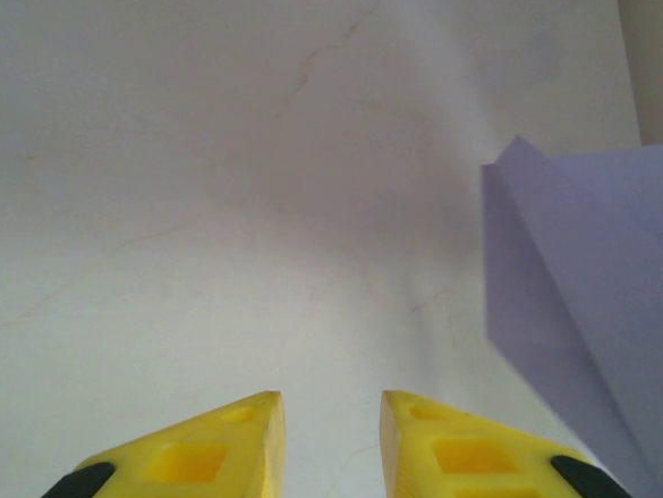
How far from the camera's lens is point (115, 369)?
0.557ft

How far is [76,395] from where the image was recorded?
6.32 inches

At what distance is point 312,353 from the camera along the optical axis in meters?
0.226

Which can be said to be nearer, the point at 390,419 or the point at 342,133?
the point at 390,419

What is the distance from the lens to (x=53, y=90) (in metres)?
0.171

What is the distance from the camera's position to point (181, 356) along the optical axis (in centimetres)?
18.6

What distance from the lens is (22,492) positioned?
0.482 ft

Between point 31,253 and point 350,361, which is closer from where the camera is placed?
point 31,253

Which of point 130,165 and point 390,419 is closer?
point 390,419

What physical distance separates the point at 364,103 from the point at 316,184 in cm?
7.0

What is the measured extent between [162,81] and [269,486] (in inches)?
7.19

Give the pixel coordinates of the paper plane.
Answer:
[596, 318]

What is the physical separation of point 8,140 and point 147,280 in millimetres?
72

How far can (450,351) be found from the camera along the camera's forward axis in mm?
292

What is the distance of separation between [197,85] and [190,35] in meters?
0.025

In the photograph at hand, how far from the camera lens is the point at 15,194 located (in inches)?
6.24

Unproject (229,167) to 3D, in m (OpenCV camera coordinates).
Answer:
(-0.049, -0.039, 0.214)

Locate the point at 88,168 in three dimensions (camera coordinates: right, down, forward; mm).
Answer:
(-97, -32, 175)
